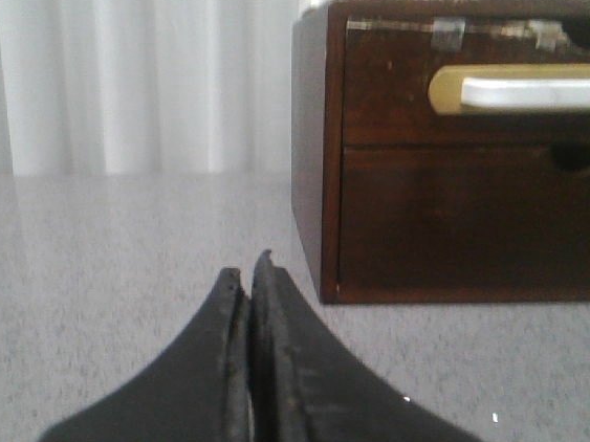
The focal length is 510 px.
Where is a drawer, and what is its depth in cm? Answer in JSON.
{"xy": [472, 223], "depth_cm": 35.9}
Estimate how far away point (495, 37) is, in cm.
33.0
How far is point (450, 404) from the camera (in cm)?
27.0
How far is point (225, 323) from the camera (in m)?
0.092
